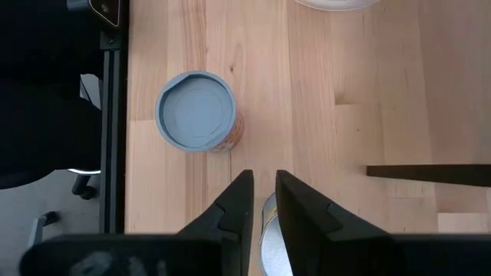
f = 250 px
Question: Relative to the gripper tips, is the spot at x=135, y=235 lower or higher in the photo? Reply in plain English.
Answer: The spot at x=135, y=235 is lower in the photo.

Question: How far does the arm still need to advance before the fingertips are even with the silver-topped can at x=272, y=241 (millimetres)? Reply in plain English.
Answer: The approach-axis offset between the TCP and the silver-topped can at x=272, y=241 is 35 millimetres.

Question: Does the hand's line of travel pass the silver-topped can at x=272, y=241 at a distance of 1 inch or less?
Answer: No.

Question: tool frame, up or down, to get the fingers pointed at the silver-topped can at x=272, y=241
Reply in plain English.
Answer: In the gripper frame, pointing straight at the silver-topped can at x=272, y=241 requires the gripper to move down.

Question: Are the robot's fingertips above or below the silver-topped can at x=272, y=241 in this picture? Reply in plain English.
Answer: The robot's fingertips appear above the silver-topped can at x=272, y=241 in the picture.

